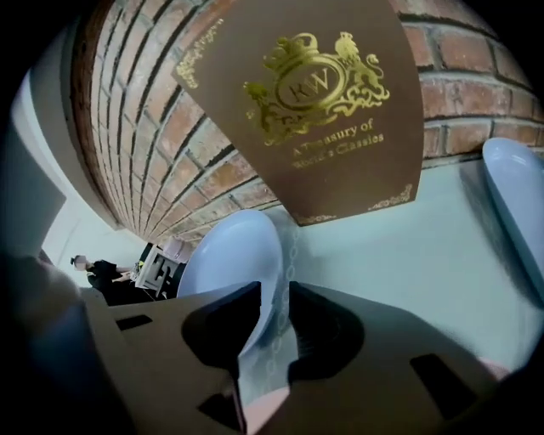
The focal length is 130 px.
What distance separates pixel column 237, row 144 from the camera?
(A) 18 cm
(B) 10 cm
(B)
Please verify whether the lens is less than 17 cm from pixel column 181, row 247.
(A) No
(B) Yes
(A)
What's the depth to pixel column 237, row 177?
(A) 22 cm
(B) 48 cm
(A)
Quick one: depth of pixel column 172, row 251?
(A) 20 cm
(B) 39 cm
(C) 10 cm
(B)
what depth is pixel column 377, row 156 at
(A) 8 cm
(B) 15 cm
(A)
